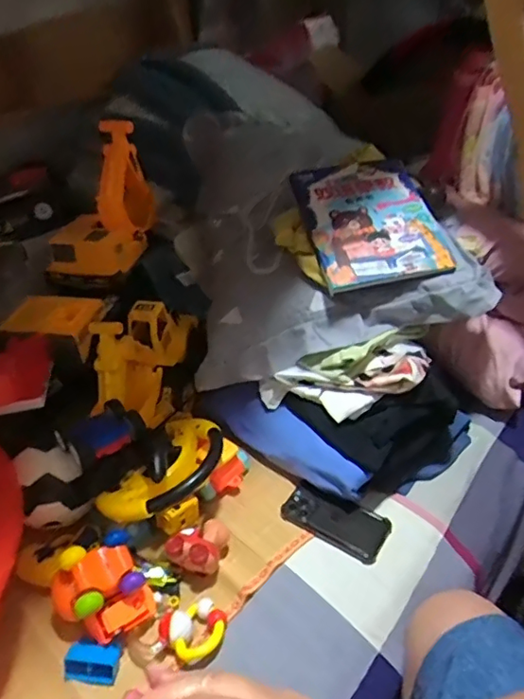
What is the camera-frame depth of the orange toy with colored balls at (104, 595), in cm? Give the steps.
Edge pixels: (68, 546), (113, 640)
True size parallel to the image plane ≈ 12.5 cm
Size in the image = √((113 - 68)² + (640 - 546)²) = 104 px
Focal length ≈ 550 px
Depth = focal length · true size / size in the image = 550 · 12.5 / 104 = 66.1 cm
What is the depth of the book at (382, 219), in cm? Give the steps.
Edge pixels: (309, 240), (435, 217)
True size parallel to the image plane ≈ 20.2 cm
Size in the image = √((435 - 309)² + (240 - 217)²) = 128 px
Depth = focal length · true size / size in the image = 550 · 20.2 / 128 = 86.8 cm
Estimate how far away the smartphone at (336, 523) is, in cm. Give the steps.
Edge pixels: (290, 495), (382, 545)
True size parallel to the image plane ≈ 14.7 cm
Size in the image = √((382 - 290)² + (545 - 495)²) = 105 px
Depth = focal length · true size / size in the image = 550 · 14.7 / 105 = 77.0 cm
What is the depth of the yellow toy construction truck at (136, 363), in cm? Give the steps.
Edge pixels: (147, 301), (148, 426)
True size parallel to the image plane ≈ 20.8 cm
Size in the image = √((148 - 147)² + (426 - 301)²) = 125 px
Depth = focal length · true size / size in the image = 550 · 20.8 / 125 = 91.5 cm
